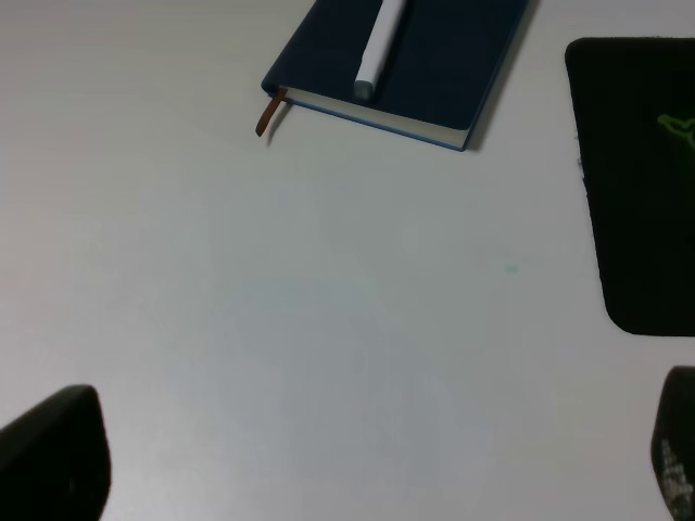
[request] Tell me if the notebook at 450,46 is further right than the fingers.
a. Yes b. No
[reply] a
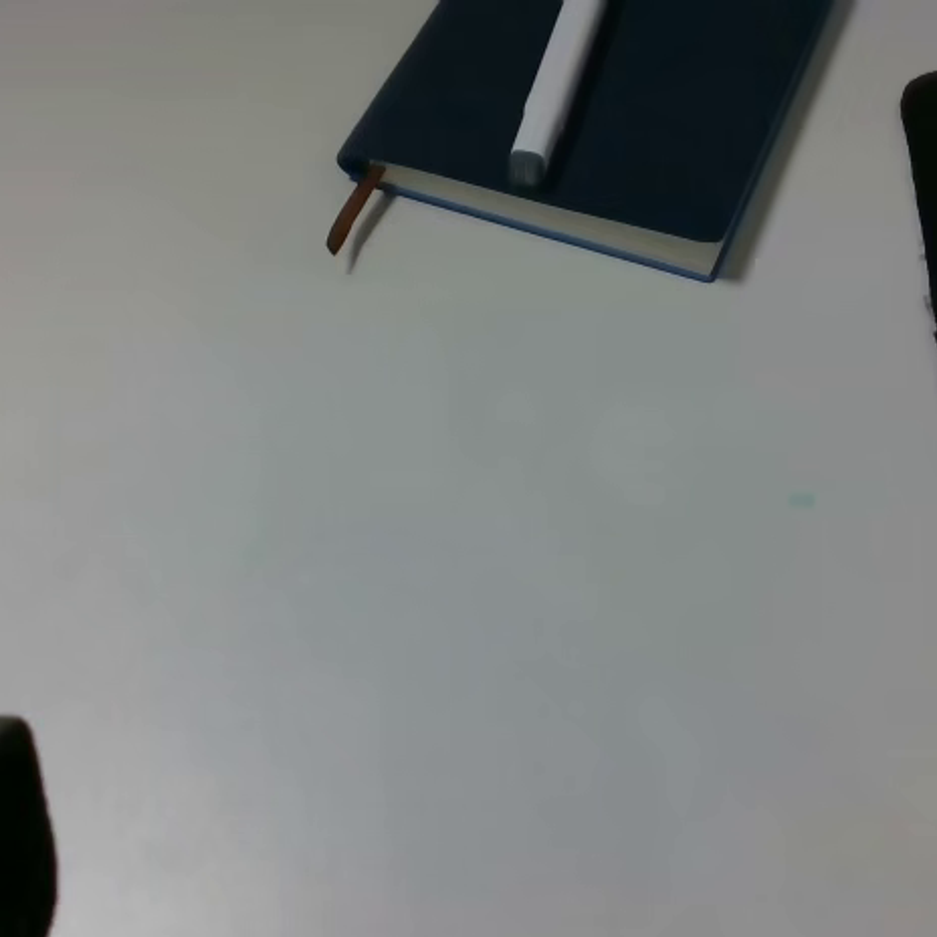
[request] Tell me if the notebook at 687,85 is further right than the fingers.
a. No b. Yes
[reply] b
